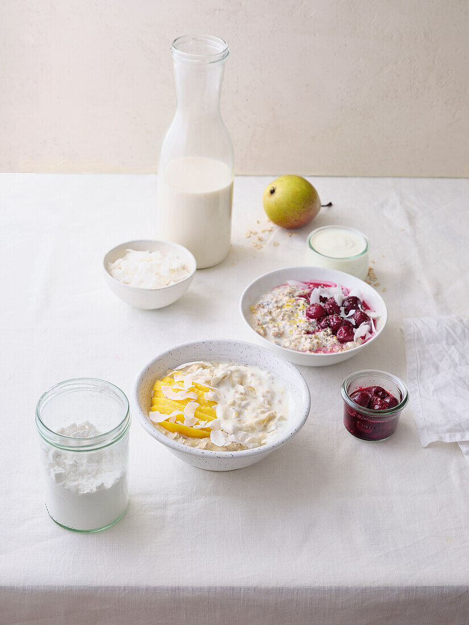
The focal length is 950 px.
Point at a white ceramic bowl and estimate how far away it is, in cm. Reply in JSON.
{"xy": [220, 355], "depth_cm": 91.5}
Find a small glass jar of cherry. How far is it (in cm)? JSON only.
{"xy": [373, 404], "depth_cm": 88.1}
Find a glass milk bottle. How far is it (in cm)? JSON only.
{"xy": [198, 155], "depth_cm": 106.8}
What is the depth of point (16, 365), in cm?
94.2
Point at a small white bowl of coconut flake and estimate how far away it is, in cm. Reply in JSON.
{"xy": [149, 273], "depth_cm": 102.8}
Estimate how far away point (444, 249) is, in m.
1.18
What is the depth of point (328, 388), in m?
0.94
